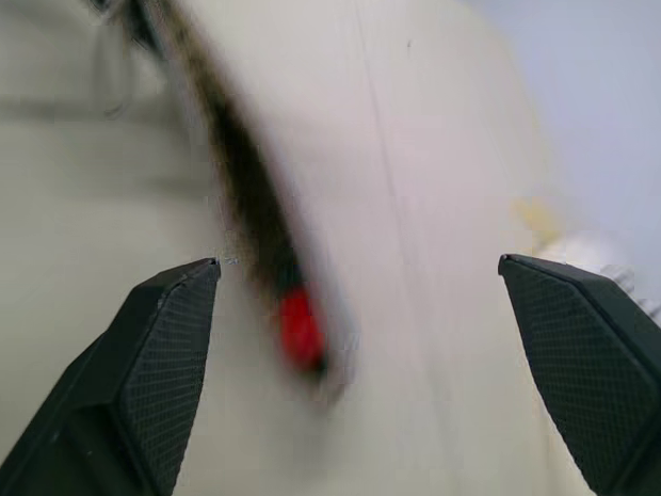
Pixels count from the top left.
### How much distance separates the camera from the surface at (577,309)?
2.9in

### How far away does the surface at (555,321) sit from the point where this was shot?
3.1in

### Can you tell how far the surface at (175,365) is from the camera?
2.9in

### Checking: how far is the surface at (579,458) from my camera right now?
2.9in

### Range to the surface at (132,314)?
2.7in

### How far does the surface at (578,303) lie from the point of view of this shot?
2.9in

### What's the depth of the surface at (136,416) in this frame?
2.4in

